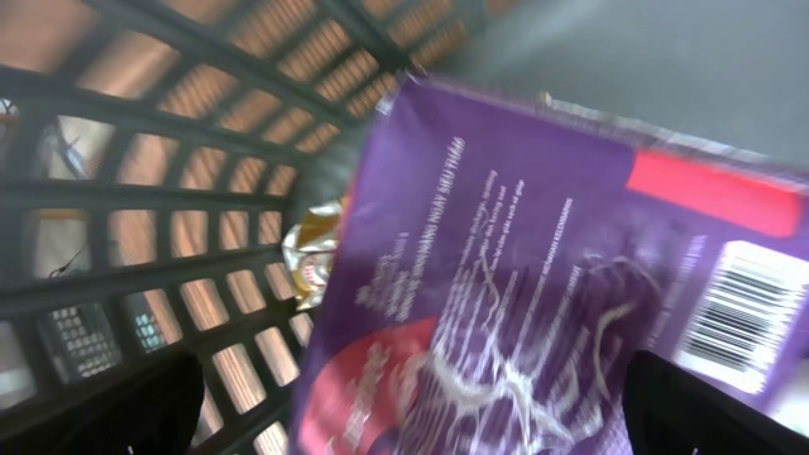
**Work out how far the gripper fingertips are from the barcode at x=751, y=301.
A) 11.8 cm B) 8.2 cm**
B

